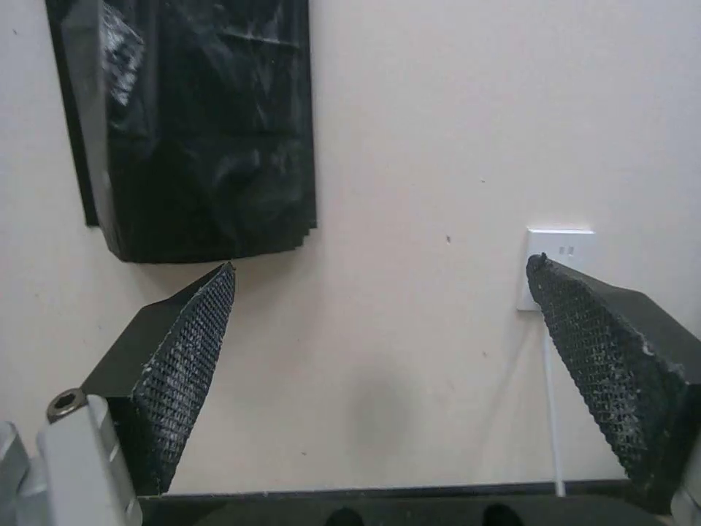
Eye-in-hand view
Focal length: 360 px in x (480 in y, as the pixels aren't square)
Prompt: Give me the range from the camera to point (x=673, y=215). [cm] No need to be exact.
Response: The range from the camera to point (x=673, y=215) is 47 cm.

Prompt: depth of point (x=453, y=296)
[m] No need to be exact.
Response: Point (x=453, y=296) sits 0.49 m from the camera.

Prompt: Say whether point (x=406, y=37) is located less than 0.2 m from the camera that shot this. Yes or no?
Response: No.

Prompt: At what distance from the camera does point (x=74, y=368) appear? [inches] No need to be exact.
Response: Point (x=74, y=368) sits 20 in from the camera.

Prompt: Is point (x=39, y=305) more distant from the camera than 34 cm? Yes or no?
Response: Yes.

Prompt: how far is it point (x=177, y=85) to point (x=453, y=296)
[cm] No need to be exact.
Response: Straight-line distance, point (x=177, y=85) to point (x=453, y=296): 38 cm.

